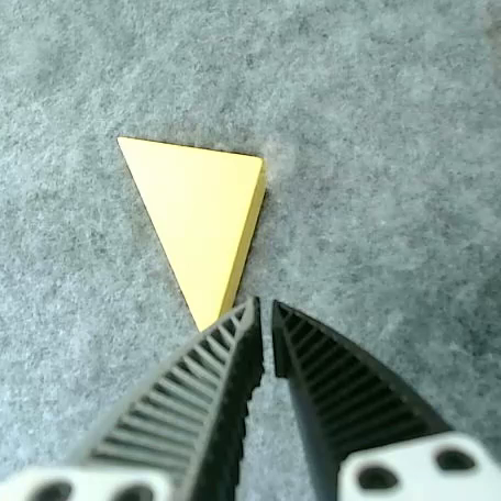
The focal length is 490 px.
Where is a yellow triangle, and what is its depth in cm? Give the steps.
Position in the image: (203, 209)
Edge pixels: (158, 235), (266, 189)
Apparent span = sqrt((266 - 158)**2 + (235 - 189)**2) = 117 px
Real span ~ 4.3 cm
Depth = focal length * real span / apparent span = 490 * 4.3 / 117 = 18.0 cm
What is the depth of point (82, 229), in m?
0.21
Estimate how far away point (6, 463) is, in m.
0.20
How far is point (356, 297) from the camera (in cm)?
15.6
